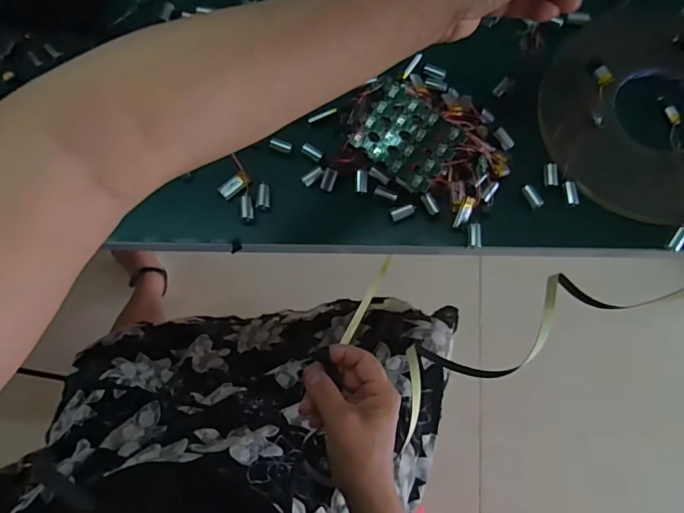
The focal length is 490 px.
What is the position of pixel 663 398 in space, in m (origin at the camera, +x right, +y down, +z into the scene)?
(0.837, 0.370, 1.218)

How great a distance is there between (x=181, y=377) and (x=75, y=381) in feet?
0.458

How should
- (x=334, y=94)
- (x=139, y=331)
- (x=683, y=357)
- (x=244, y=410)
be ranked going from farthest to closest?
(x=683, y=357), (x=139, y=331), (x=244, y=410), (x=334, y=94)

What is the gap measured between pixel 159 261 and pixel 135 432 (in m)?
0.573

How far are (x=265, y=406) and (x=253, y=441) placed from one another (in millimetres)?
92

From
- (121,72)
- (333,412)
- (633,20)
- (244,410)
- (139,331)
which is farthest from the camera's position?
(139,331)

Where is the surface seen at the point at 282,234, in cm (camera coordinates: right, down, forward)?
(-4.8, -1.8, 40.1)

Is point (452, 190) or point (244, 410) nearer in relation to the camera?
point (452, 190)

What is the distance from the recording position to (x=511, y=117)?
401mm

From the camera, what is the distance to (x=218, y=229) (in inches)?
15.71

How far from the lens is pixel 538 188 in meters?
0.379

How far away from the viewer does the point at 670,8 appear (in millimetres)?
413

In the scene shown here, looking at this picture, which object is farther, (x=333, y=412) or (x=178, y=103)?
(x=333, y=412)

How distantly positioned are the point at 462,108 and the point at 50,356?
615 millimetres

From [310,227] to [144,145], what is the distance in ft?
0.636

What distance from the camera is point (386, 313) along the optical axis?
2.253 ft

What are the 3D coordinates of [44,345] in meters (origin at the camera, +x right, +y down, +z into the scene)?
(-0.396, 0.119, 0.681)

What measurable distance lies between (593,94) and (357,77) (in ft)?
0.754

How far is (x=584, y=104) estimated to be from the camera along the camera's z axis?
1.278 feet

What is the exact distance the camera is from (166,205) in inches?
15.70

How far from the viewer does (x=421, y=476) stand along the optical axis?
57.7 cm

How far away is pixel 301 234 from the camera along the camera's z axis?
40.0cm
